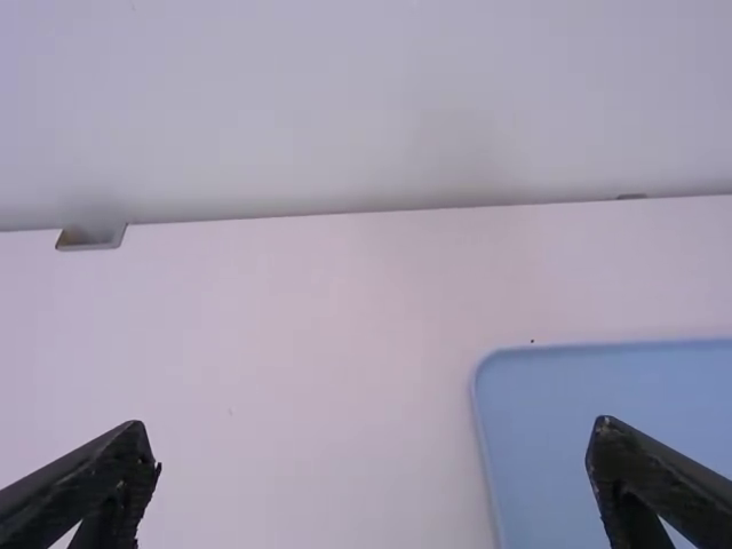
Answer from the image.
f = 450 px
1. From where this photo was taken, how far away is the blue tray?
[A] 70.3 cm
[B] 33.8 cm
[B]
